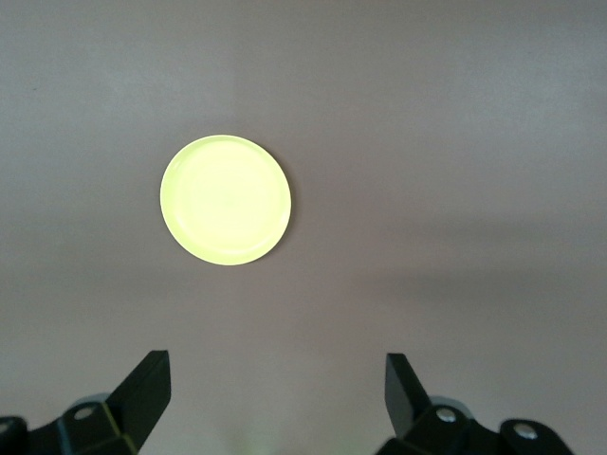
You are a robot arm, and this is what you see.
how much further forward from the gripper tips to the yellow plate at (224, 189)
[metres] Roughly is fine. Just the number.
0.37

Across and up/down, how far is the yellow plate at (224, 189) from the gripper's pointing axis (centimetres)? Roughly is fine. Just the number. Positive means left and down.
10, -7

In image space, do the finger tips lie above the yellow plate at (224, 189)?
no

